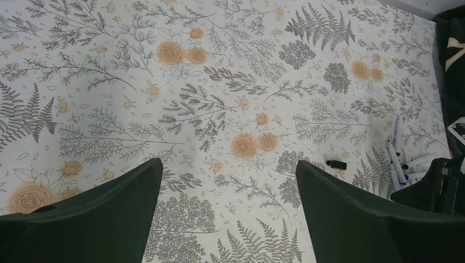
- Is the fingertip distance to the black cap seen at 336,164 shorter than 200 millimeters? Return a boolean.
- False
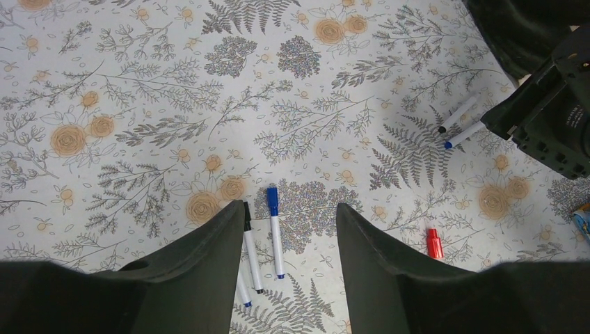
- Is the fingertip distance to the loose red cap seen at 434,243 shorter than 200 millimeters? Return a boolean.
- False
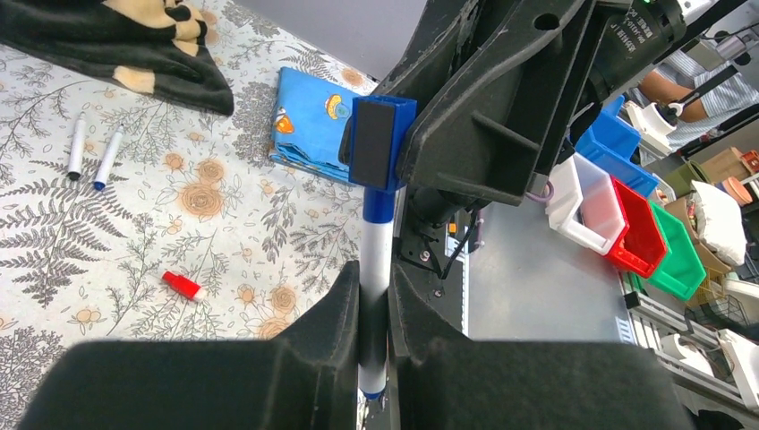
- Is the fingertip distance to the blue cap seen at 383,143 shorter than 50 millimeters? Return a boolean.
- False
